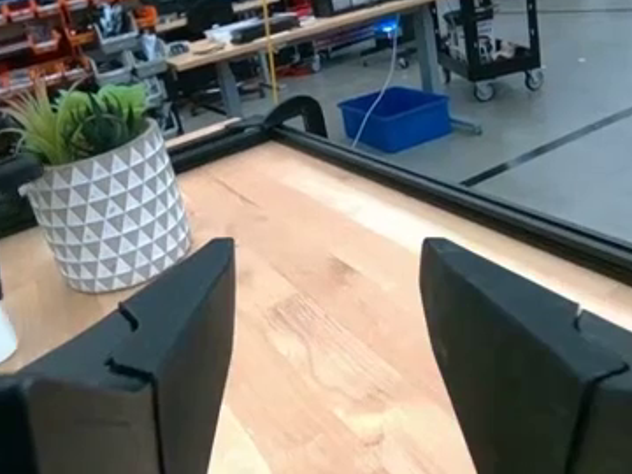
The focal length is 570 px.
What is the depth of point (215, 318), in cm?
8.5
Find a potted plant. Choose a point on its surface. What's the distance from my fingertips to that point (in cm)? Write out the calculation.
Where the fingertips would meet: at (326, 257), depth ≈ 10.9 cm
Potted plant: at (106, 201), depth ≈ 47.1 cm
Ahead = object depth − fingertip depth = 47.1 − 10.9 = 36.2 cm
Right of the fingertips ≈ -14.8 cm
Down from the fingertips ≈ 1.5 cm
Distance = √(ahead² + right² + down²) = √(36.2² + (-14.8)² + 1.5²) = 39.1 cm
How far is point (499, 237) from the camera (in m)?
0.442
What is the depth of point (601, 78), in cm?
313.6
